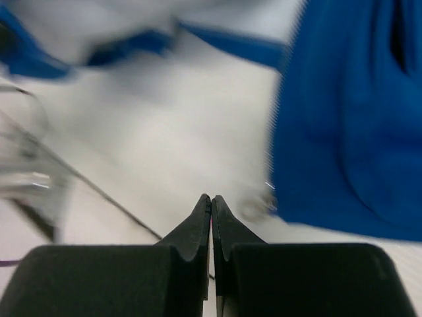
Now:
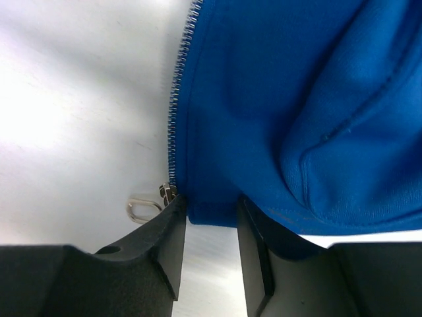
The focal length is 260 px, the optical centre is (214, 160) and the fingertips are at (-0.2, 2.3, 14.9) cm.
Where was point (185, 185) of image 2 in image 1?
[279, 194]
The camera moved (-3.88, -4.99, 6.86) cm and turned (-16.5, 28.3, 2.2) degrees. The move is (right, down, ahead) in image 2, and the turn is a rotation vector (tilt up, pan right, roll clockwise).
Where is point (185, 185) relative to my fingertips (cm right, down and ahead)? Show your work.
Match in image 1: (279, 194)
Lens distortion: small
Without the rotation = (279, 194) rotated by (16.5, -28.3, -2.2) degrees = (147, 117)
Disparity in y = 117 - 185 = -68 px
Pixels from centre = 117 - 160 = -43 px
Depth = (focal length · move down - pixels from centre · move ahead) / disparity = (260 · (-4.99) - (-43) · 6.86) / (-68) = (-1297.4 - (-294.98)) / (-68) = -1002.42 / (-68) = 14.7 cm
Right of the camera = (x - centre x) · depth / focal length = (185 - 214) · 14.7 / 260 = -1.6 cm
Down from the camera = (y - centre y) · depth / focal length = (185 - 160) · 14.7 / 260 = 1.4 cm
From the fingertips = (right, down, depth) - fingertips = (-1.6, 1.4, 14.7) - (-0.2, 2.3, 14.9) = (-1.4, -0.9, -0.2) cm
Between the fingers? maybe
